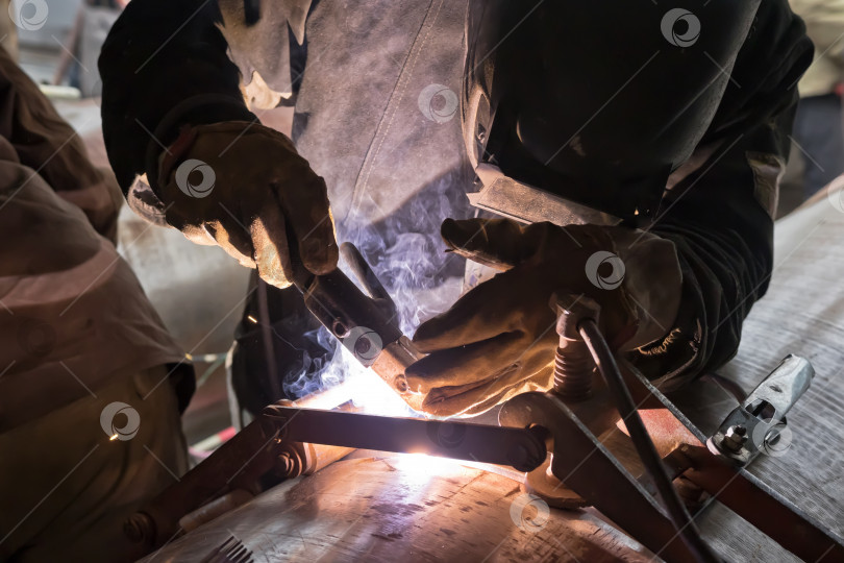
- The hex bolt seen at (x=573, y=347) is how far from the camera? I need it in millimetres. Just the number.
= 642
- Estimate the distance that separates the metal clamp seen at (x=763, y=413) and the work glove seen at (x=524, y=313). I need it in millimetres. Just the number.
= 240
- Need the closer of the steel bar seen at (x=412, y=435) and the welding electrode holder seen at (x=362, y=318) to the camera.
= steel bar
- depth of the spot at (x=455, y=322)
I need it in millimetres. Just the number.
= 706
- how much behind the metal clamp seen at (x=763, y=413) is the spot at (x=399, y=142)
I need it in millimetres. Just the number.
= 230
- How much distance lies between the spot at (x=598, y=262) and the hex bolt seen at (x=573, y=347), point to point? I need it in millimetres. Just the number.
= 96
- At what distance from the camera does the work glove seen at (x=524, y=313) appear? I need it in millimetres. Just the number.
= 702
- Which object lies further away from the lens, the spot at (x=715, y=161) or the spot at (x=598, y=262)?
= spot at (x=715, y=161)
